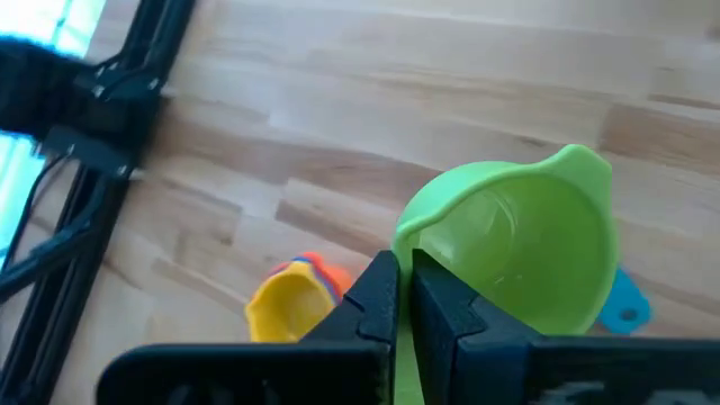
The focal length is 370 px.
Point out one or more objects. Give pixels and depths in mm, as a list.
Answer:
- green plastic measuring cup (518, 248): 135 mm

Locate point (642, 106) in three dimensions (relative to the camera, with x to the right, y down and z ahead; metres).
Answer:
(0.198, -0.070, 0.259)

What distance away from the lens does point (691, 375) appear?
3.5 cm

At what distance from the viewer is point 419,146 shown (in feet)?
1.040

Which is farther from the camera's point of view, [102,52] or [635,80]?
[102,52]

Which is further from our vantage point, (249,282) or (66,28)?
(66,28)

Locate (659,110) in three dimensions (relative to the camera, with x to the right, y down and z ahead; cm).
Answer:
(20.7, -6.6, 25.5)

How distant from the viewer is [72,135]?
1.299 ft

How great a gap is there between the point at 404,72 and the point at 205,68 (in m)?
0.251

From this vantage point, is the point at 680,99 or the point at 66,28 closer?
the point at 680,99

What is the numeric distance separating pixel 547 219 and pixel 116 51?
0.597m

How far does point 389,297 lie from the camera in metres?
0.074

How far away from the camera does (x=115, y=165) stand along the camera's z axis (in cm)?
41.9

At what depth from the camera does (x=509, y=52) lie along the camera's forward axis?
30.1cm

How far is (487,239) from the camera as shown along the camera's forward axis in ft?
0.449

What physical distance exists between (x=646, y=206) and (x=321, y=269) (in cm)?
23.2

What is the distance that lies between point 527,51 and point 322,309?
265 mm

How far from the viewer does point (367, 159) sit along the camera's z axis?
33.3 cm
